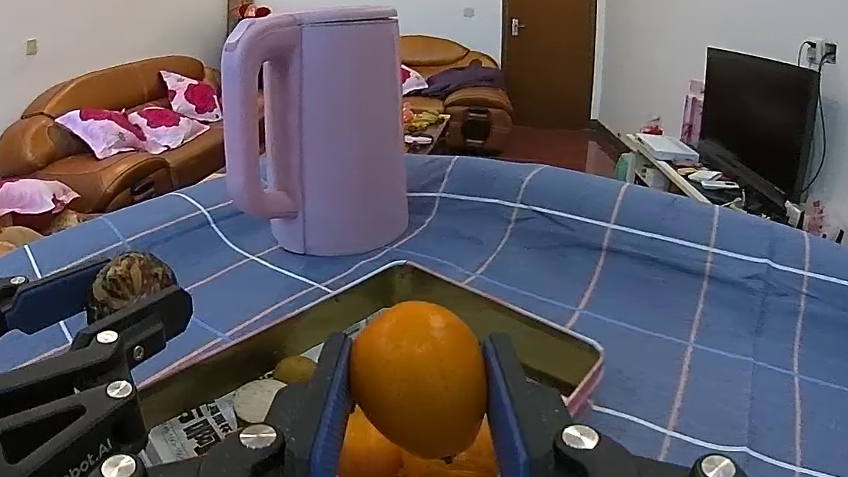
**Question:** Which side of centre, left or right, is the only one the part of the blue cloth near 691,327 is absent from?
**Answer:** left

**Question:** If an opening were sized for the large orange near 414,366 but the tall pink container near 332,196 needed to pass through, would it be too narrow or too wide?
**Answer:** too narrow

